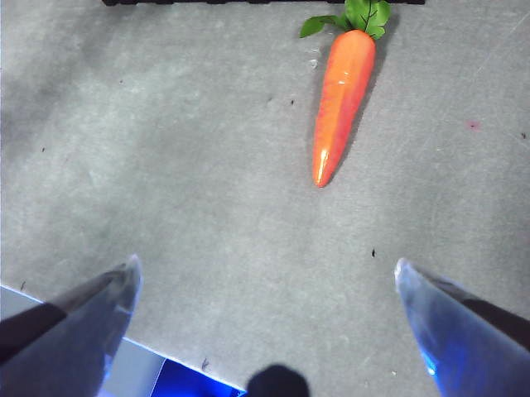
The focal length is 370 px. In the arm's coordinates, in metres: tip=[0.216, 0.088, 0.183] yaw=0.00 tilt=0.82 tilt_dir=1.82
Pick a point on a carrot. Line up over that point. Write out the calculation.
Carrot: at (352, 54)
Spot straight below the gripper: (327, 320)
Gap right in the picture ≈ 0.037 m
Gap up in the picture ≈ 0.211 m
Picture right, in the arm's axes = (cos(yaw), sin(yaw)) = (cos(0.00), sin(0.00)) = (1.000, 0.000)
Picture up, in the arm's axes = (-sin(yaw), cos(yaw)) = (0.000, 1.000)
Move = gap right · picture right + gap up · picture up = 0.037 · (1.000, 0.000) + 0.211 · (0.000, 1.000) = (0.037, 0.211) m
Target = tip + move = (0.216, 0.088) + (0.037, 0.211) = (0.253, 0.299) m
Length of the move = √(0.037² + 0.211²) = 0.214 m
Lined up to begin with (within 0.02 m)? 0.214 ≥ 0.02, so no
